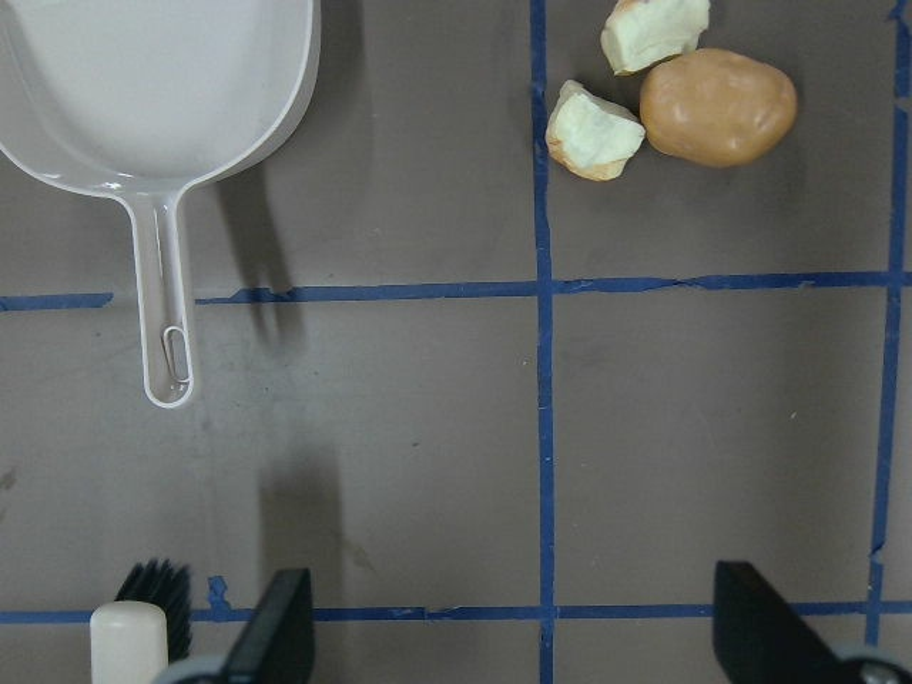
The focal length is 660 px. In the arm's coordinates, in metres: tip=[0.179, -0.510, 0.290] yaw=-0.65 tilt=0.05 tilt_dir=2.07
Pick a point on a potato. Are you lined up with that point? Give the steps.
Potato: at (717, 107)
Going straight down, the gripper lands at: (496, 383)
Error right in the image ≈ 0.135 m
Error up in the image ≈ 0.173 m
Image right, in the arm's axes = (cos(yaw), sin(yaw)) = (cos(-0.65), sin(-0.65)) = (0.796, -0.605)
Image up, in the arm's axes = (-sin(yaw), cos(yaw)) = (0.605, 0.796)
Move = error right * image right + error up * image up = 0.135 * (0.796, -0.605) + 0.173 * (0.605, 0.796) = (0.212, 0.056) m
New position = tip + move = (0.179, -0.510) + (0.212, 0.056) = (0.391, -0.454) m
Length of the move = sqrt(0.212^2 + 0.056^2) = 0.219 m
Lined up (within 0.02 m)? 0.219 >= 0.02, so no
